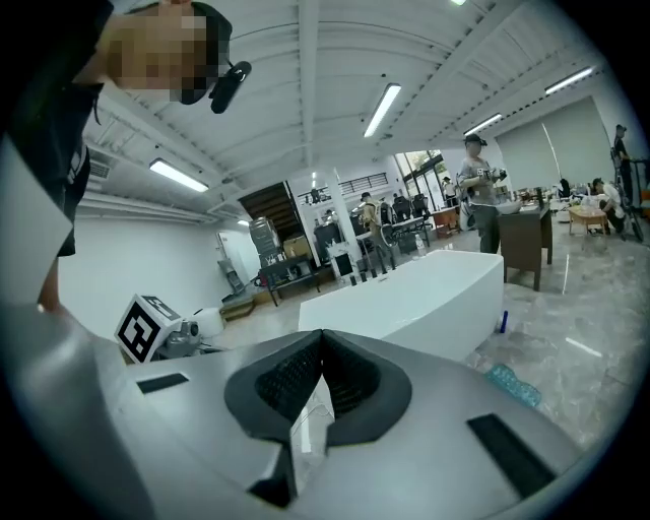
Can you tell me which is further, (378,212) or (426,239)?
(426,239)

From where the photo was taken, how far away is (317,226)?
3.761 m

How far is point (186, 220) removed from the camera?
2.920 metres

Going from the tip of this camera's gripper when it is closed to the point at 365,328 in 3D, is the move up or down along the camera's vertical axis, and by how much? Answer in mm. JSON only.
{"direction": "down", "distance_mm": 298}

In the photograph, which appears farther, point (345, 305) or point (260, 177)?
point (260, 177)

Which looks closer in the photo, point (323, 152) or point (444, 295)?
point (444, 295)

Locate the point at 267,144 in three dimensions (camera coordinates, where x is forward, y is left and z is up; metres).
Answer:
(2.252, 1.011, 1.994)

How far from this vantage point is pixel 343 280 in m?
3.169

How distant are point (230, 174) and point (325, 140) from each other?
199.6 centimetres

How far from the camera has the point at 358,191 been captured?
490.2cm

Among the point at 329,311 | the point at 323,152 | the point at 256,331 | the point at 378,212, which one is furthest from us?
the point at 323,152

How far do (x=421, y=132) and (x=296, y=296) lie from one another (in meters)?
5.179

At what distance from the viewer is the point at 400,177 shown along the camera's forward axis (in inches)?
188.93

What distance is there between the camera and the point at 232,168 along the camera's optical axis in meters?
2.476

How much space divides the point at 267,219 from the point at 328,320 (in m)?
3.395

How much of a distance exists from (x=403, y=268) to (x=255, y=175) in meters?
3.571

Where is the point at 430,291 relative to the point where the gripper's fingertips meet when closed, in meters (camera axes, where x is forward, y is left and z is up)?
(0.676, -0.621, -0.147)

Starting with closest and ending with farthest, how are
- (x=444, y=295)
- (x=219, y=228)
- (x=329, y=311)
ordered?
(x=444, y=295)
(x=329, y=311)
(x=219, y=228)

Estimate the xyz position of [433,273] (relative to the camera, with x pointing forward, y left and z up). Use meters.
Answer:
(0.981, -0.789, -0.117)

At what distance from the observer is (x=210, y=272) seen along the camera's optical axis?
3.588m

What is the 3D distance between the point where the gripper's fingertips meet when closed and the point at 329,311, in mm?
958

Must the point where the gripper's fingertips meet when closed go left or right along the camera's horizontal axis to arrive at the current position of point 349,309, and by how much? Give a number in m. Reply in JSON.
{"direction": "right", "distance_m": 0.166}

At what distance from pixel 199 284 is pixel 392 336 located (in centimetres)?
413.1

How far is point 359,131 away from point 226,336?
471.6cm

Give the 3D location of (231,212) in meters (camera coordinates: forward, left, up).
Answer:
(4.066, 2.803, 1.343)

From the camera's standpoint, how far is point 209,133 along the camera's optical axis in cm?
145.2

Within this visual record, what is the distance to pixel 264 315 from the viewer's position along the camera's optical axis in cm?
283.3
